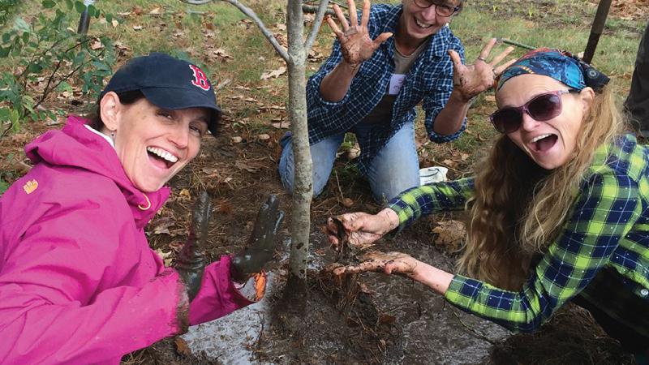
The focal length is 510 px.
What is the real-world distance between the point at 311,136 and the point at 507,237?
1593mm

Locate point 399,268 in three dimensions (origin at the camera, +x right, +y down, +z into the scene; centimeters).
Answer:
(30, 34, 201)

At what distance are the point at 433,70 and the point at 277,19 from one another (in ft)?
12.8

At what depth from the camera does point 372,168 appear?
3.53 m

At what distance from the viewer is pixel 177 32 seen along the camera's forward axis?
236 inches

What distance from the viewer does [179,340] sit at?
2.34 metres

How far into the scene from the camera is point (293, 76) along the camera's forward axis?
6.77 ft

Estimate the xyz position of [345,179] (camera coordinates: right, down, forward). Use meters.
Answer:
(0.16, -0.02, 3.71)

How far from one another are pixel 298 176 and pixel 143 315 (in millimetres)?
1033

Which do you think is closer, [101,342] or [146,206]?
[101,342]

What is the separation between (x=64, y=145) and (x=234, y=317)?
1.37m

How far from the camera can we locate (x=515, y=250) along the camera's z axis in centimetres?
243

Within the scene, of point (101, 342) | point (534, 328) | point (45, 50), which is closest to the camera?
point (101, 342)

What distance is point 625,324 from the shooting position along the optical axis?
2186mm

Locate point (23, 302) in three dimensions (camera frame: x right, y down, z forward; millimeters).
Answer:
(-676, 271, 1147)

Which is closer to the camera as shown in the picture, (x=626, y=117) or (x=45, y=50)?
(x=626, y=117)

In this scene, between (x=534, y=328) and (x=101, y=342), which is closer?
(x=101, y=342)

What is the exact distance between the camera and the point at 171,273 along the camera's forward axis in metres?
1.51

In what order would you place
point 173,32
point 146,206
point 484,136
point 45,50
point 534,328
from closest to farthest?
point 146,206
point 534,328
point 45,50
point 484,136
point 173,32

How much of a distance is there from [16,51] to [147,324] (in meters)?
1.87

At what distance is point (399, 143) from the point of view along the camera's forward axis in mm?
3527

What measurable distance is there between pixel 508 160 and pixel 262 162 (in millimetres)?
1950

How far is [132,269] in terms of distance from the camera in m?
1.68
